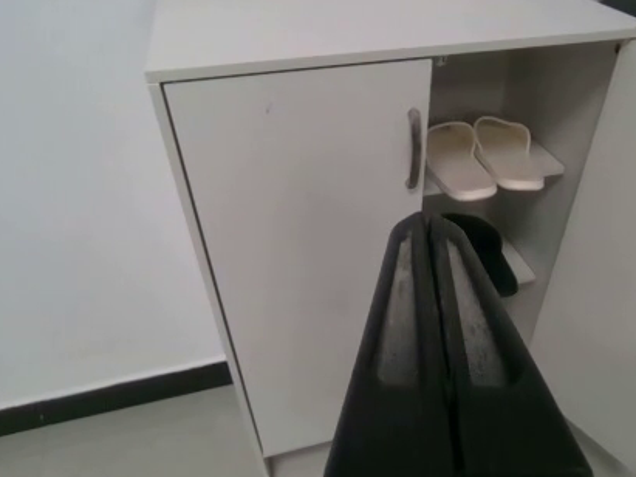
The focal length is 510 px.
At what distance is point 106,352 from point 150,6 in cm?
59.0

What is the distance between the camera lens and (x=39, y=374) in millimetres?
936

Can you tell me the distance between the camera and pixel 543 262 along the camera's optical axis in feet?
2.373

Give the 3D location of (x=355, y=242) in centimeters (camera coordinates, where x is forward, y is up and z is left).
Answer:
(55.0, -0.4, -4.2)

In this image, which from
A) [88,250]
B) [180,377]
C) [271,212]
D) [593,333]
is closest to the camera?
[271,212]

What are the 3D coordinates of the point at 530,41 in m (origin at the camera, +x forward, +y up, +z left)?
(0.448, 0.182, -0.195)

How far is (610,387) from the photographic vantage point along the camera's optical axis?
662 millimetres

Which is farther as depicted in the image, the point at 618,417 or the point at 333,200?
the point at 618,417

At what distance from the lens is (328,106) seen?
449mm

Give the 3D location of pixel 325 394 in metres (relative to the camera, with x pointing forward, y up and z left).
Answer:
(0.710, -0.219, -0.013)

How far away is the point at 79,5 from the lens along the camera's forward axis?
616 millimetres

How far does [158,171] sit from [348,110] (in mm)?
381

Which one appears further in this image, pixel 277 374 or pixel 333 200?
pixel 277 374

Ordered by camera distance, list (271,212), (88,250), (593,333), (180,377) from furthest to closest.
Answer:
(180,377) → (88,250) → (593,333) → (271,212)

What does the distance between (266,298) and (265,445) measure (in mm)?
298

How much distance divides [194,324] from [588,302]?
2.160 feet

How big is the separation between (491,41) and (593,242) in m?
0.311

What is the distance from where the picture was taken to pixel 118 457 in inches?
37.18

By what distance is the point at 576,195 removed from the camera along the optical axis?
1.969 ft

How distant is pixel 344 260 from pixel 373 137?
0.149 meters

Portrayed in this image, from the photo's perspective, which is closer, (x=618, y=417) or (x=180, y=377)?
(x=618, y=417)

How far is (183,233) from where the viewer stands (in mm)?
815

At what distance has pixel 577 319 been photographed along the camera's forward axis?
0.669 metres
